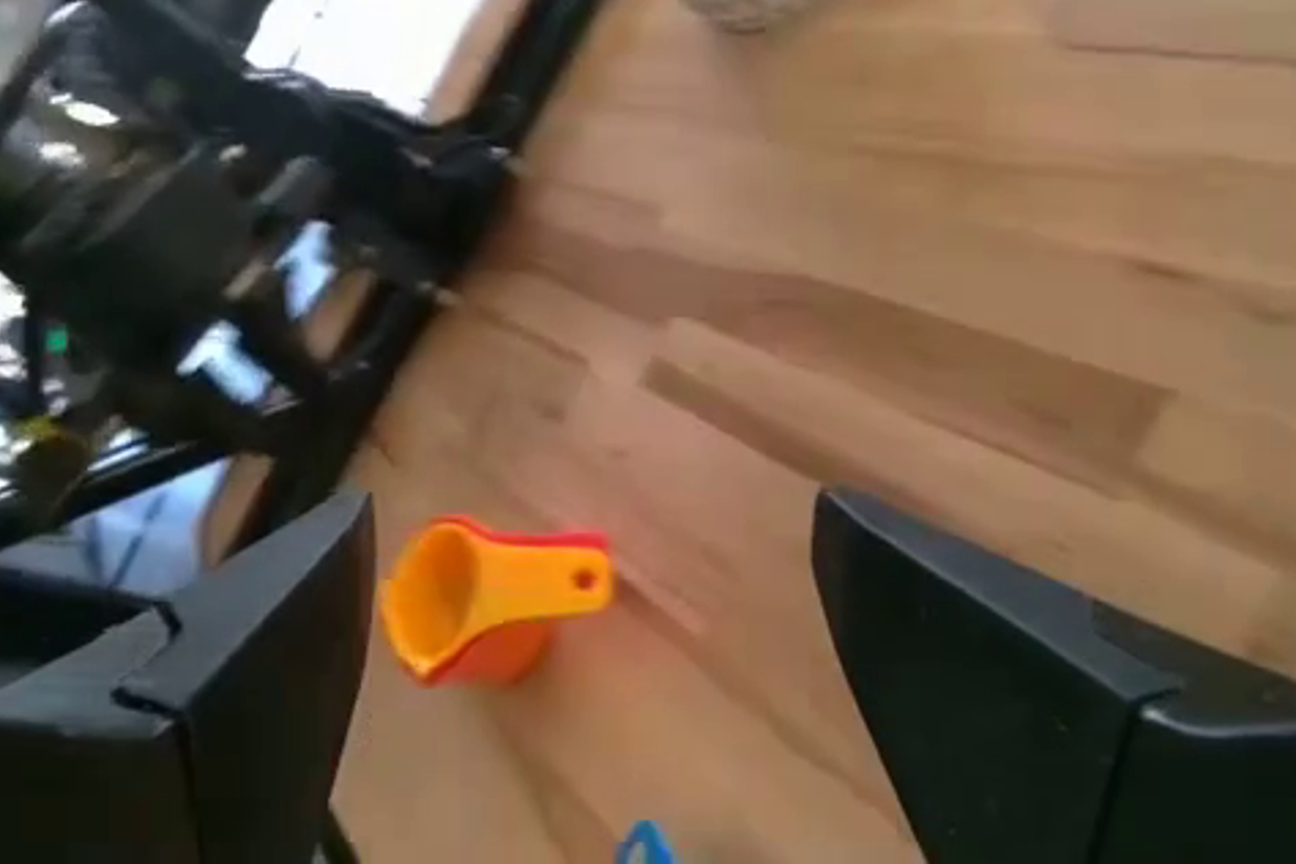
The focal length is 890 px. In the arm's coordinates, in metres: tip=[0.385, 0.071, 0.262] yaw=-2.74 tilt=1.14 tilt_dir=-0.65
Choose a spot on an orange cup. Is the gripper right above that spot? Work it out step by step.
Orange cup: at (482, 589)
Spot straight below the gripper: (1202, 749)
Error right in the image ≈ -0.244 m
Error up in the image ≈ 0.090 m
Image right, in the arm's axes = (cos(yaw), sin(yaw)) = (cos(-2.74), sin(-2.74)) = (-0.920, -0.391)
Image up, in the arm's axes = (-sin(yaw), cos(yaw)) = (0.391, -0.920)
Move = error right × image right + error up × image up = -0.244 × (-0.920, -0.391) + 0.090 × (0.391, -0.920) = (0.260, 0.013) m
Goal = tip + move = (0.385, 0.071) + (0.260, 0.013) = (0.645, 0.084) m
Length of the move = √(0.260² + 0.013²) = 0.260 m
Lined up (within 0.02 m)? 0.260 ≥ 0.02, so no
